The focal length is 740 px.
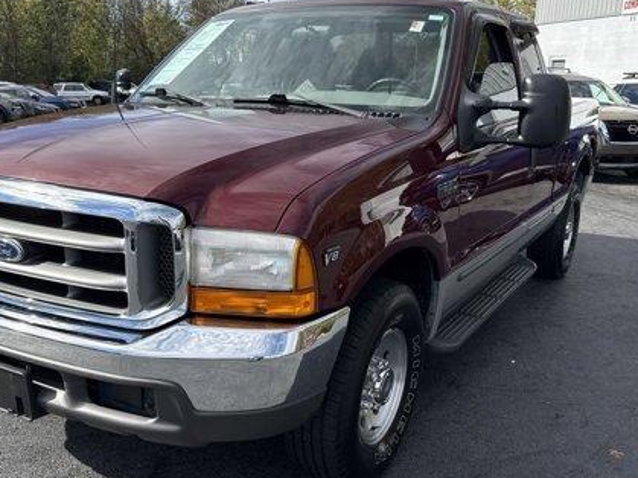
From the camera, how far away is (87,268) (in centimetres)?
243

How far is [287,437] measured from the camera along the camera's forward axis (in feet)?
9.24

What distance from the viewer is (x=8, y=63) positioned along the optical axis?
46.5 m

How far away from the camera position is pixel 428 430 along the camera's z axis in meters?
3.64

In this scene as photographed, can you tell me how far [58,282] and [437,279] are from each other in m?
1.68

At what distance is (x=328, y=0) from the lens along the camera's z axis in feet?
13.7

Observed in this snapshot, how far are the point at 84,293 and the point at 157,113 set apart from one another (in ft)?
4.14

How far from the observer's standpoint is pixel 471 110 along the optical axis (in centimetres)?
348

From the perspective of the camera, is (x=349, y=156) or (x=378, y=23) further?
(x=378, y=23)

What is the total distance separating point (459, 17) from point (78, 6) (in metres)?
49.7

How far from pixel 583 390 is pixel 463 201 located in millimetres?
1480

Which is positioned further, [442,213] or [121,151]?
[442,213]

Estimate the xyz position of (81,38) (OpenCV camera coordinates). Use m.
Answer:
(-15.91, -13.39, 49.38)

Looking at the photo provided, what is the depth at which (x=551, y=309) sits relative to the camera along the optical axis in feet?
18.9

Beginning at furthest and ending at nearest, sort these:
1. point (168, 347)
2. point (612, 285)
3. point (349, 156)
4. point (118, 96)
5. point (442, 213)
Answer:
point (612, 285)
point (118, 96)
point (442, 213)
point (349, 156)
point (168, 347)

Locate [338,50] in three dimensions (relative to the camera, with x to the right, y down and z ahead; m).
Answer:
(0.10, -0.95, 3.79)

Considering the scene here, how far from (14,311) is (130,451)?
103 centimetres

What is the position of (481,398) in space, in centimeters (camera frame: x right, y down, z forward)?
(88, 86, 404)

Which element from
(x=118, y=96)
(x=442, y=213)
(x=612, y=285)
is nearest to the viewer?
(x=442, y=213)

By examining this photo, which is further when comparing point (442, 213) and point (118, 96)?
point (118, 96)

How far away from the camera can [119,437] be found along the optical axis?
3359 millimetres

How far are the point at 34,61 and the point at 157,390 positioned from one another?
5034cm

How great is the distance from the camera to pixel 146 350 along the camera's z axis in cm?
226
